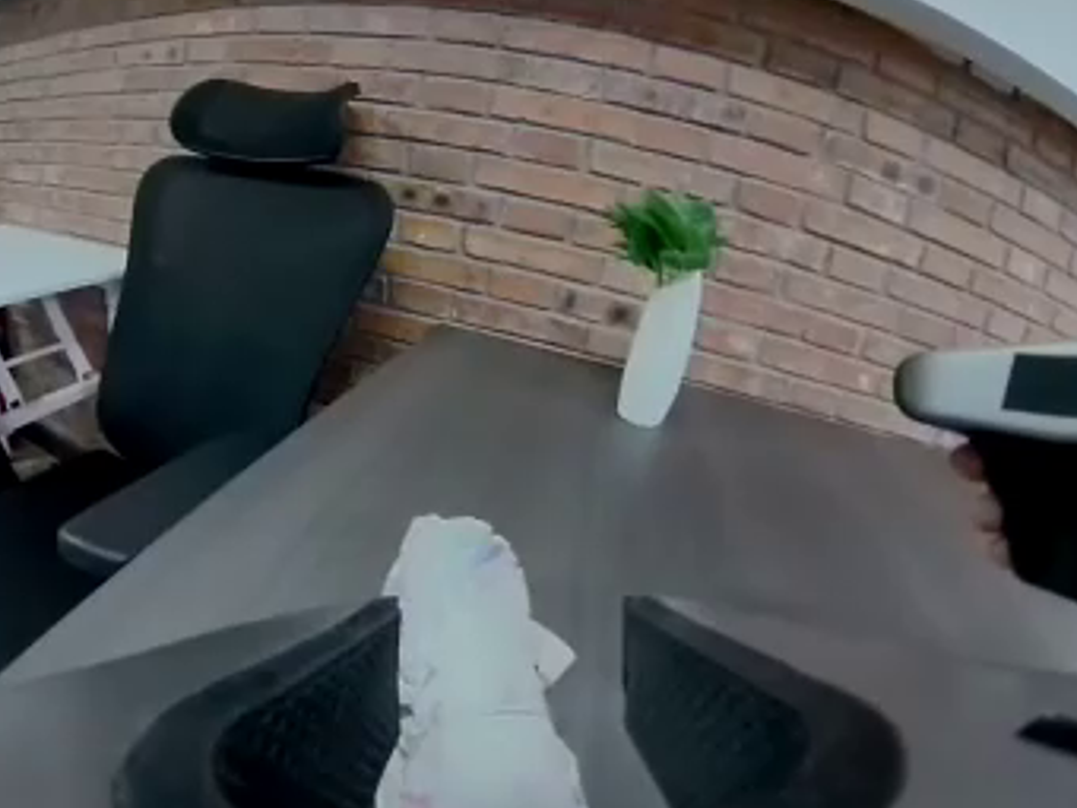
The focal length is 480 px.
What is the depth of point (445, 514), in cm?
37.0
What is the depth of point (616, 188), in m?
0.734
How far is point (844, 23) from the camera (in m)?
0.582
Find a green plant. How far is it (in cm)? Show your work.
Pixel: (673, 236)
Edges: (654, 192), (681, 273)
Size in the image = sqrt((681 - 654)**2 + (273 - 192)**2) = 85 px
Actual size ~ 9.7 cm
Distance = focal length * actual size / size in the image = 480 * 9.7 / 85 = 54.8 cm
